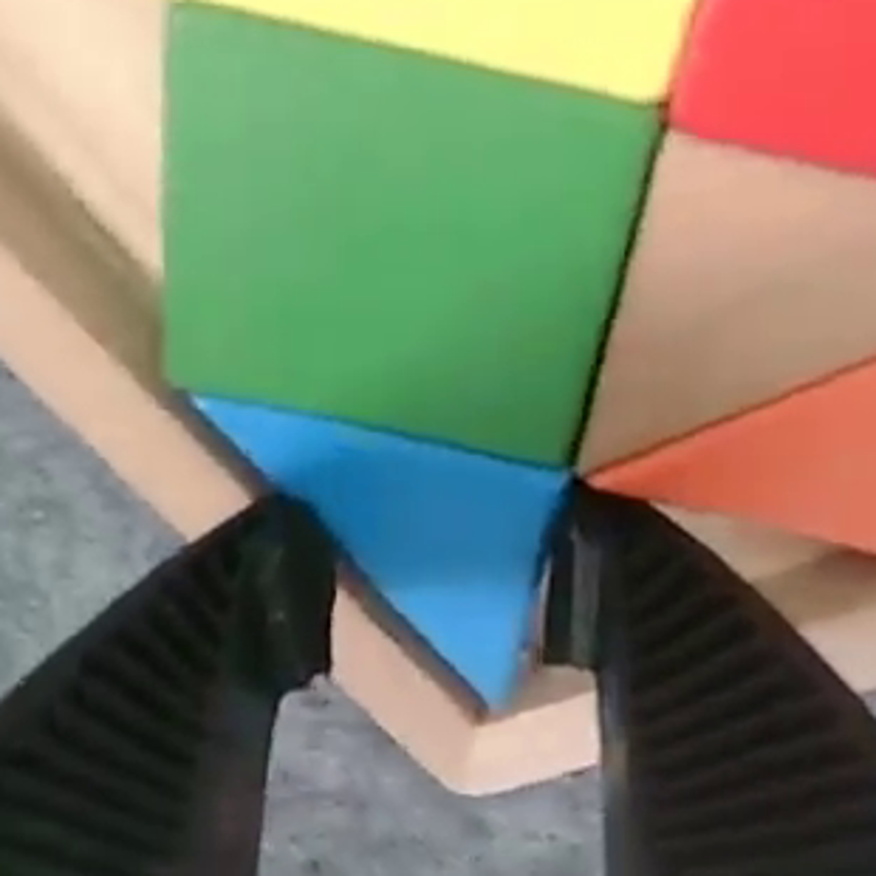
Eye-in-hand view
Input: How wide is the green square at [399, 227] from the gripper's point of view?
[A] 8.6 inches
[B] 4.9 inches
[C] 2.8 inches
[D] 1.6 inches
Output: D
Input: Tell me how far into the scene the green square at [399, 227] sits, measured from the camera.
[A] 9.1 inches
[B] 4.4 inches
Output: B
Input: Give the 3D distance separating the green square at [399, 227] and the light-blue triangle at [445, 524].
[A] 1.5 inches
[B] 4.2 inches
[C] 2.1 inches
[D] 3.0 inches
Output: A
